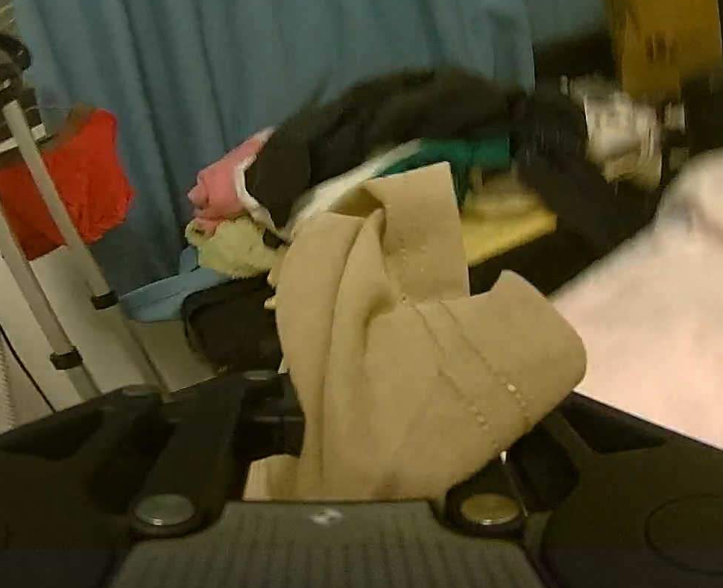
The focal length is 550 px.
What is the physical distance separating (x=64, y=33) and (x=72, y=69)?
8.4cm

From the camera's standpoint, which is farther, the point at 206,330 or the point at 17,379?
the point at 17,379

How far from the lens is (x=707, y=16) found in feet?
3.164

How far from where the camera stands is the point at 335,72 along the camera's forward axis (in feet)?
3.923

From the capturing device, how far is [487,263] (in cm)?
79.7

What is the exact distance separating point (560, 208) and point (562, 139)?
12.5 cm

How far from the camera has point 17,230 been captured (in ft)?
2.794

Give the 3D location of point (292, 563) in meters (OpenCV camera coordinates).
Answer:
(-0.007, 0.029, 0.054)

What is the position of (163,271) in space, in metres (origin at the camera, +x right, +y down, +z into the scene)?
(-0.442, -0.043, 1.188)

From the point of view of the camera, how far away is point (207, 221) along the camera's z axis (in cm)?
103.4

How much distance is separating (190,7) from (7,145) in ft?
1.682

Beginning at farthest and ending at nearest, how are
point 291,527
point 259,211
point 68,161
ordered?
point 259,211 → point 68,161 → point 291,527

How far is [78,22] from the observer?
98.3cm

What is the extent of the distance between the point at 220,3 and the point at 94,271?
652 millimetres

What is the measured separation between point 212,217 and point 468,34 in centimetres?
71.2

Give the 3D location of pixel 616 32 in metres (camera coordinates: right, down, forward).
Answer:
(0.636, -0.615, 1.144)

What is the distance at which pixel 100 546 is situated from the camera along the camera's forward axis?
0.051 meters

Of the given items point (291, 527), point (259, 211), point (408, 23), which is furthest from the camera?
point (408, 23)

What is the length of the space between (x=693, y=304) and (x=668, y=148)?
743 millimetres

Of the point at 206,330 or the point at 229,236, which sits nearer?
the point at 206,330

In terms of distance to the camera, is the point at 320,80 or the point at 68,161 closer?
the point at 68,161

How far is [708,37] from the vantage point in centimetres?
98.9

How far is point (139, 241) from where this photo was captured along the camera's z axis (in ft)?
3.813
